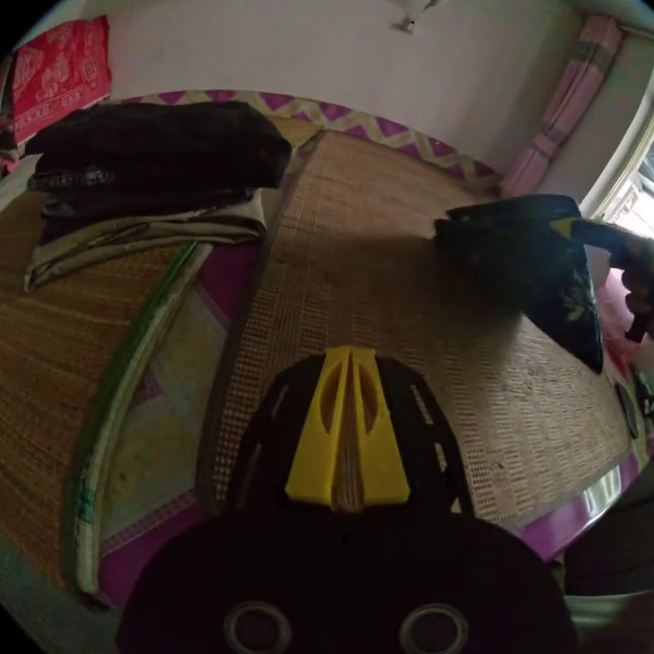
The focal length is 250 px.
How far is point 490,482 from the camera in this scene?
0.268 m

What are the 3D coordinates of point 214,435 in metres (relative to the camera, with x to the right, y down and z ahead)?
(-0.127, 0.116, 0.244)

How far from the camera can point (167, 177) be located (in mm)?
337

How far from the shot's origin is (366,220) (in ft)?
2.152

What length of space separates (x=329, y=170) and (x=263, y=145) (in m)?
0.659

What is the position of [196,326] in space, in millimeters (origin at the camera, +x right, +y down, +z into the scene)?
(-196, -3, 349)

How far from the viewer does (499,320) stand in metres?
0.521

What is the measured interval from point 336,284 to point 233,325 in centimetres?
19.5

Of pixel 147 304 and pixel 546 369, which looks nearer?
pixel 147 304

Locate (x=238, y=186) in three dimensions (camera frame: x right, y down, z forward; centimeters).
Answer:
(-15.7, -24.2, 38.5)

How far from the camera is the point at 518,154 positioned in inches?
65.07

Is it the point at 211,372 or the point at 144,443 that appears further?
the point at 211,372

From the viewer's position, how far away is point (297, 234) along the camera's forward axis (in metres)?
0.523

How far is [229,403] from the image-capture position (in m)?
0.272

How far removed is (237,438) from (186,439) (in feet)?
0.215

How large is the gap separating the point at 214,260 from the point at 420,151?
90.73 inches

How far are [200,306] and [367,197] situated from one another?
670 mm

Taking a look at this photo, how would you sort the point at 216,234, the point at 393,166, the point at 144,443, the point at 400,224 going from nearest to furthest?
the point at 144,443 → the point at 216,234 → the point at 400,224 → the point at 393,166

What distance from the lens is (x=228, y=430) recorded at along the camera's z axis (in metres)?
0.253

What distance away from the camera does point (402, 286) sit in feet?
1.625

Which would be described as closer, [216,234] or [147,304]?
[147,304]

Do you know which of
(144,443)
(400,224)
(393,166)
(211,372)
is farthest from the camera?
(393,166)

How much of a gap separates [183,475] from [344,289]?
372 mm
